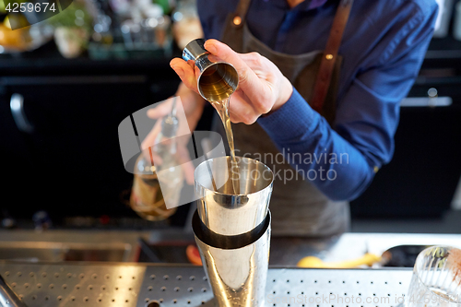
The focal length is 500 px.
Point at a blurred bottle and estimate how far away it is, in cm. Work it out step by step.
Pixel: (150, 180)
Edge pixels: (148, 219), (173, 102)
Size in the image = √((173 − 148)² + (219 − 102)²) = 120 px
Actual size ≈ 20.0 cm
Depth = focal length × actual size / size in the image = 500 × 20.0 / 120 = 83.3 cm
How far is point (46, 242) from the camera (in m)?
1.150
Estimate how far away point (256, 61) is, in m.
0.627
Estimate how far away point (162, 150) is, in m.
0.835
